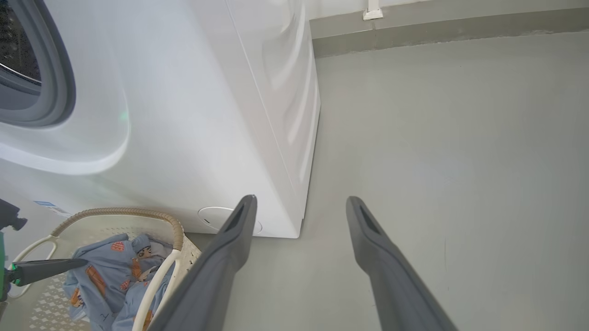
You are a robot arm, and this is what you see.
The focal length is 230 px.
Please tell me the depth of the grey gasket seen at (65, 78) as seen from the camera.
It's 21.6 centimetres away.
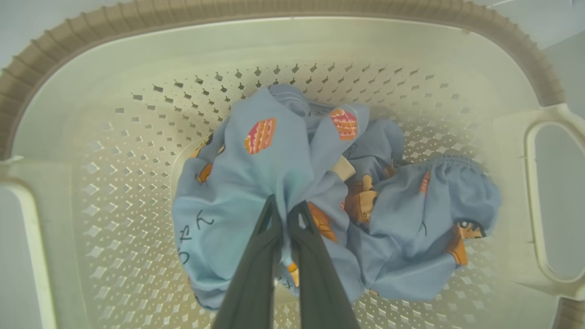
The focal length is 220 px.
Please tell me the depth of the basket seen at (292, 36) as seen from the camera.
It's 11.6 centimetres away.
